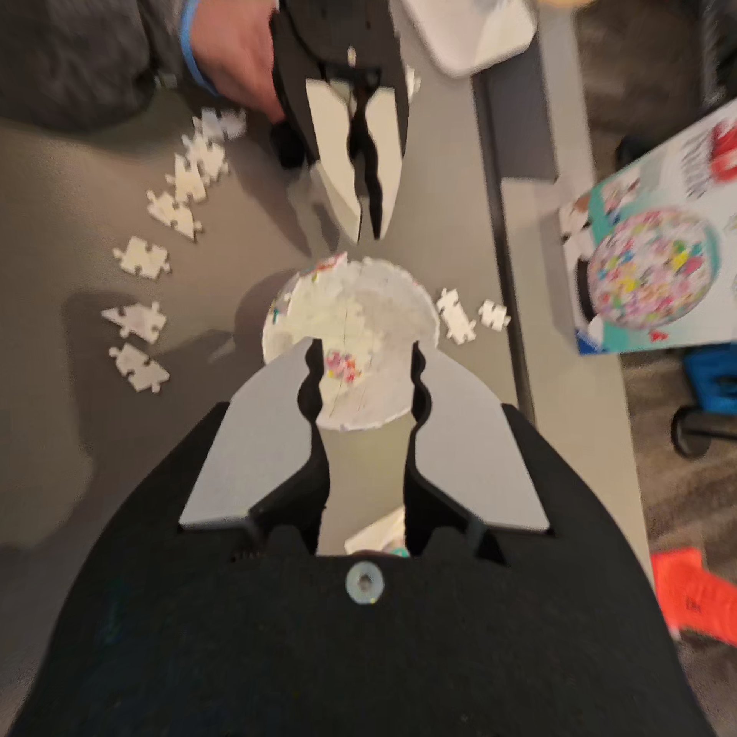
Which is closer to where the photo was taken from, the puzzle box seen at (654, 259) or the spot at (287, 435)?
the spot at (287, 435)
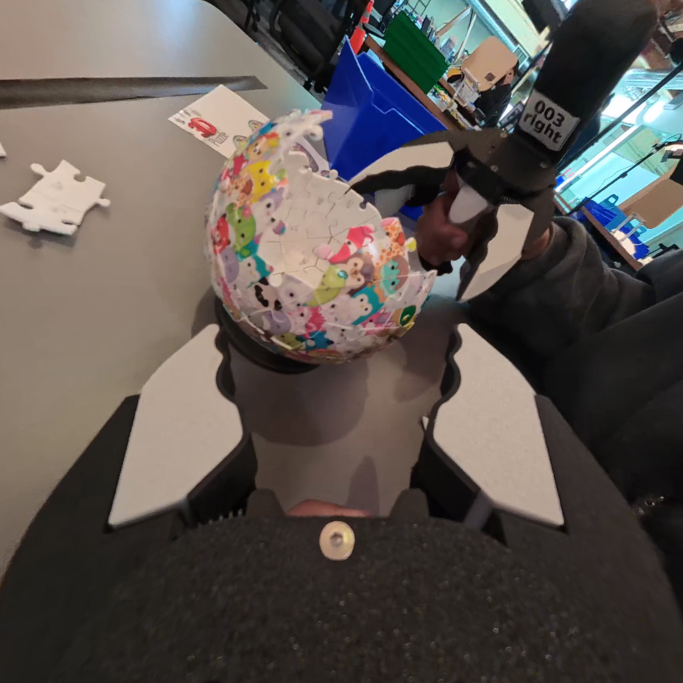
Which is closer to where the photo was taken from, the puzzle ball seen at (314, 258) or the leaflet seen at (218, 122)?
the puzzle ball
